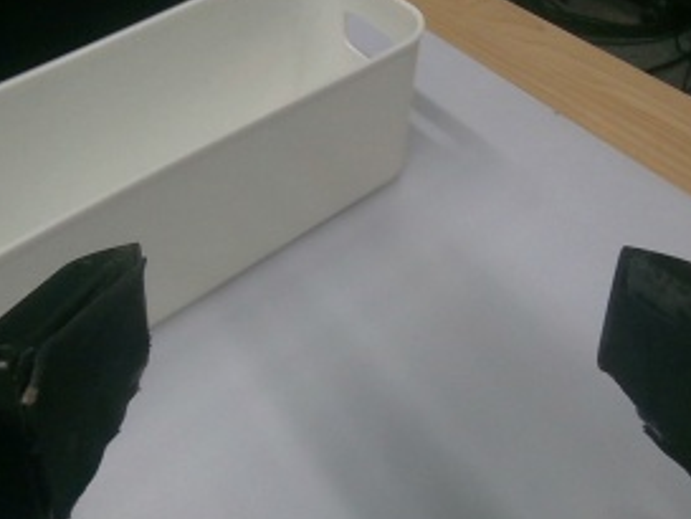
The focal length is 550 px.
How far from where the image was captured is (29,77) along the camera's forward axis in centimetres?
23.2

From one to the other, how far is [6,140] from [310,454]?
0.196 m

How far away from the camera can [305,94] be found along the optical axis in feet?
0.708

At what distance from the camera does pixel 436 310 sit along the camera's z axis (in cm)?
26.7

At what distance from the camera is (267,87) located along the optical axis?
12.70 inches

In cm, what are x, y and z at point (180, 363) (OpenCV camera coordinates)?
(-7.7, 4.9, 25.6)

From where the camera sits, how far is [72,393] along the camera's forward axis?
6.6 centimetres

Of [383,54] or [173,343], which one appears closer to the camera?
[383,54]

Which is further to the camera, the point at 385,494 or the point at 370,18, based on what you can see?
the point at 370,18

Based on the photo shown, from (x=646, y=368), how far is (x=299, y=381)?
7.19 inches

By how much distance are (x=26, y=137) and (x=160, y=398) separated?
0.137 metres

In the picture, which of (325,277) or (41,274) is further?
(325,277)

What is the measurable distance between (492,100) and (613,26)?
1.339 m

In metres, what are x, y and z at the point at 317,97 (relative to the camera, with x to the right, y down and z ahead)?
(-0.011, -0.065, 0.220)

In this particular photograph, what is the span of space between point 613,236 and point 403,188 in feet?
0.364

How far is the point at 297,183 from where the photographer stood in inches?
9.95

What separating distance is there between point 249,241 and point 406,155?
118mm

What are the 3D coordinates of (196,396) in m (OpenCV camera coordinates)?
(-0.067, 0.062, 0.246)

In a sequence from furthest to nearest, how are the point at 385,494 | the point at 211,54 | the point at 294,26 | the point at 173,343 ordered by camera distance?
the point at 294,26
the point at 211,54
the point at 173,343
the point at 385,494

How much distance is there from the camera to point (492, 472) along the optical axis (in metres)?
0.225

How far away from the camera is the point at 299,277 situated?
0.921 feet

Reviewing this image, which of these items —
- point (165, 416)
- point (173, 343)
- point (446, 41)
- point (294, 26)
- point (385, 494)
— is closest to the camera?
point (385, 494)

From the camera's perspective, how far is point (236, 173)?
8.72 inches
